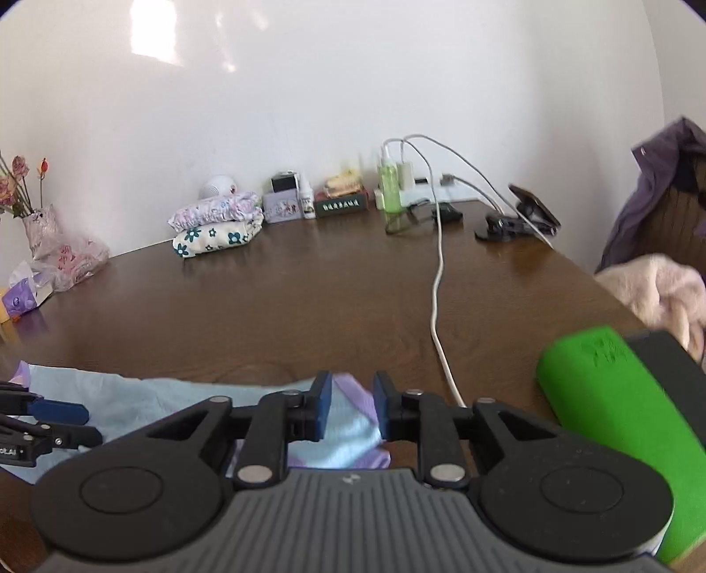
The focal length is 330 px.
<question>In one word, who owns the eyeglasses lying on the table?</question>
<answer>Unknown</answer>
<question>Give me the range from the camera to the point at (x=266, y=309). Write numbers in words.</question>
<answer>Three hundred forty-seven millimetres</answer>
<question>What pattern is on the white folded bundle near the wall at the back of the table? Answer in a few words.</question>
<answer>Dark blue-green flowers</answer>
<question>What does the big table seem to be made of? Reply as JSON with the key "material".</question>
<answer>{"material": "wood"}</answer>
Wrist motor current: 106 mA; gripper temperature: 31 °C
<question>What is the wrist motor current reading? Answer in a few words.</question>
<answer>106 mA</answer>
